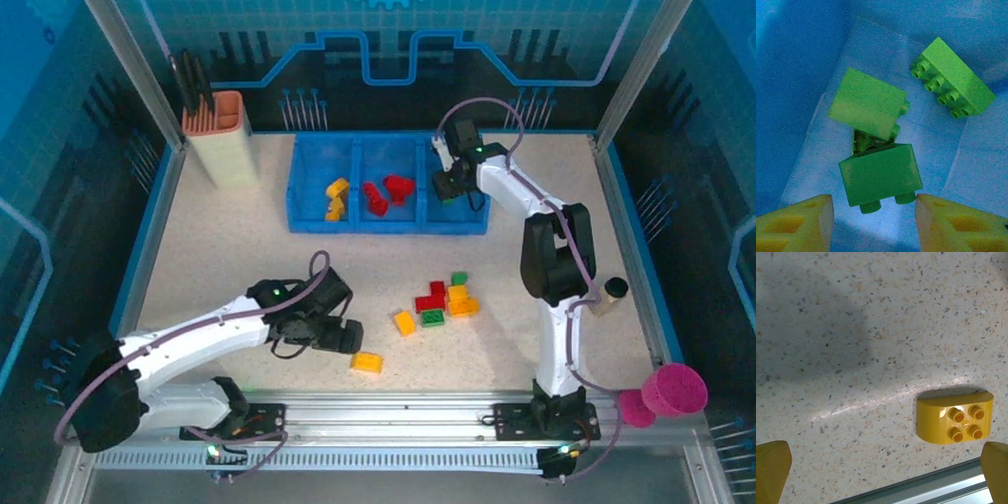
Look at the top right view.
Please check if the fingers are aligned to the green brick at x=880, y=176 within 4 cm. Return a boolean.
True
